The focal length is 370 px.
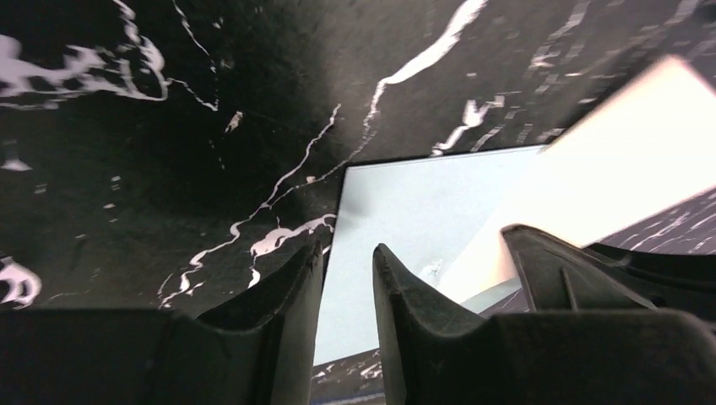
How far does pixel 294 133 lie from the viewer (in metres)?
0.116

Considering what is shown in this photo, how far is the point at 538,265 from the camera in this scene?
208 millimetres

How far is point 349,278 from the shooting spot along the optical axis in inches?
7.95

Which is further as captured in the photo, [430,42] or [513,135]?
[513,135]

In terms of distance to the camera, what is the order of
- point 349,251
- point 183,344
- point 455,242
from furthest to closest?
1. point 455,242
2. point 349,251
3. point 183,344

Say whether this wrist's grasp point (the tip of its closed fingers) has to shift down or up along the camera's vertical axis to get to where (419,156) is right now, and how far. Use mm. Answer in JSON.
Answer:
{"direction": "up", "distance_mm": 37}

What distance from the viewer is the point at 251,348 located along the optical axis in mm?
56

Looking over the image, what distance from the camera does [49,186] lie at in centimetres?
10.3

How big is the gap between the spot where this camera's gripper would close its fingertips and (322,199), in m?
0.023

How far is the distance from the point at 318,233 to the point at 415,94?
7.4cm

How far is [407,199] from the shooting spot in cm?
16.3

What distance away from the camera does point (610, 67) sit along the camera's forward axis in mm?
139

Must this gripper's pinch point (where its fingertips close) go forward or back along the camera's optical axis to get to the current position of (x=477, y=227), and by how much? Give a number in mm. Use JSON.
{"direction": "forward", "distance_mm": 53}

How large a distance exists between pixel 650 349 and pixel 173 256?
0.483 feet

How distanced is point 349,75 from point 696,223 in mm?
419

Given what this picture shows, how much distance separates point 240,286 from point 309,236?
0.147 ft

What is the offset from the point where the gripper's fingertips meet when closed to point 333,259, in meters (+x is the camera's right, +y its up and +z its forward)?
(-0.007, -0.009, 0.031)

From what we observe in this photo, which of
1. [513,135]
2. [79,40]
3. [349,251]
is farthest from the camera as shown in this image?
[349,251]

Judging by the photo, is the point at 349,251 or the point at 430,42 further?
the point at 349,251

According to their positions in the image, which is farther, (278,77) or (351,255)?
(351,255)

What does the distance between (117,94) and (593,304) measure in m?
0.244

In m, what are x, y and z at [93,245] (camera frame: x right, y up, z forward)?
(-0.089, -0.014, 0.125)

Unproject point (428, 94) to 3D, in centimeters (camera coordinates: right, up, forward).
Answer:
(2.6, 3.7, 12.1)

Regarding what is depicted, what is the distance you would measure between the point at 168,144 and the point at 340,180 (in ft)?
0.198

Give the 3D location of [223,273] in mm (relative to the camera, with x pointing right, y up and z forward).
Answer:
(-57, -30, 162)

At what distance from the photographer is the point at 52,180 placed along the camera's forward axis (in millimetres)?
101

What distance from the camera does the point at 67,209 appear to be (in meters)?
0.110
